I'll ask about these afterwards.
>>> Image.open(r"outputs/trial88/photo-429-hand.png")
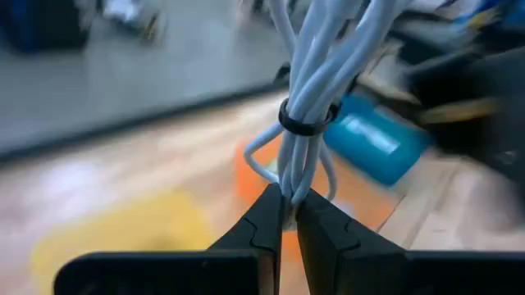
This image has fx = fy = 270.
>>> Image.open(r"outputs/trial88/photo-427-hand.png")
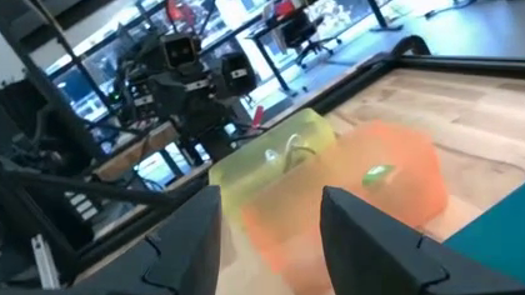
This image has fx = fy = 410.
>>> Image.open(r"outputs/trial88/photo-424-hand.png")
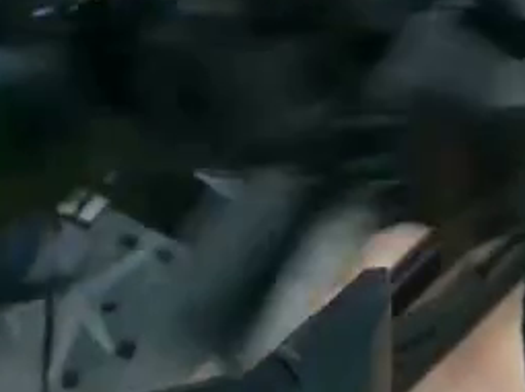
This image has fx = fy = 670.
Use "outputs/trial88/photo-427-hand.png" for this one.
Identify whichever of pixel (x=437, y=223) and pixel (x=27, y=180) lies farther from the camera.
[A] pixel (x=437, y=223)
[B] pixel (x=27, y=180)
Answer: B
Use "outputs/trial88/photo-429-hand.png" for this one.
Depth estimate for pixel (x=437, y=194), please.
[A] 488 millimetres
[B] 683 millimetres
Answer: A
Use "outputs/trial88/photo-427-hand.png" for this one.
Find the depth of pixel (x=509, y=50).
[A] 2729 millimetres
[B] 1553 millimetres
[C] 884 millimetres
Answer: A
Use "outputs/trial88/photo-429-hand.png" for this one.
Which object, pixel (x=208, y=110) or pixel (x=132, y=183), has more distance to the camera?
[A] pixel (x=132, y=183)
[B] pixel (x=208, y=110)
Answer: B
